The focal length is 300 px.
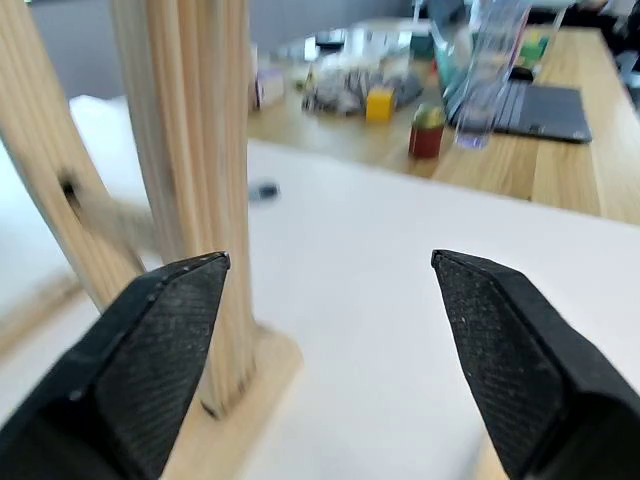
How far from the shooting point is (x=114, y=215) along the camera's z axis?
146 mm

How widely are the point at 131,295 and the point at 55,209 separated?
0.427 ft

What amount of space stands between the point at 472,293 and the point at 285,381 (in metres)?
0.177

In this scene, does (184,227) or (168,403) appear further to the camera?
(184,227)

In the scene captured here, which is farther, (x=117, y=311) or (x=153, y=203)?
(x=153, y=203)

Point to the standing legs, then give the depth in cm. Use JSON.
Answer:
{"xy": [189, 149], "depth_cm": 9.9}

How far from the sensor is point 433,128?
46.6cm

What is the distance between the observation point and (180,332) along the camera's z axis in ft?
0.237

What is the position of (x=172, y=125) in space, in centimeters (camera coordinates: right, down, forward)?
(-4.6, -3.9, 9.3)

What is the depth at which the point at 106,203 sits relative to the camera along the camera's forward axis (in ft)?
0.488

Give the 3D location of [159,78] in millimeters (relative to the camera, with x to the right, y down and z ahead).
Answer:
(-46, -49, 86)

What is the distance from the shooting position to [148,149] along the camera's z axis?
100 mm

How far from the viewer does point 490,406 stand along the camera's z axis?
69mm

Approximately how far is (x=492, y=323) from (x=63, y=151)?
0.191 m

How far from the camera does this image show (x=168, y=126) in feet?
0.305

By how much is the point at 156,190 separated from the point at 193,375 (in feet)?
0.213

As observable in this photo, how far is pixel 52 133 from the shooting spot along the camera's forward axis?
0.458ft

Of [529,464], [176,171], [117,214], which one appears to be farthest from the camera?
[117,214]
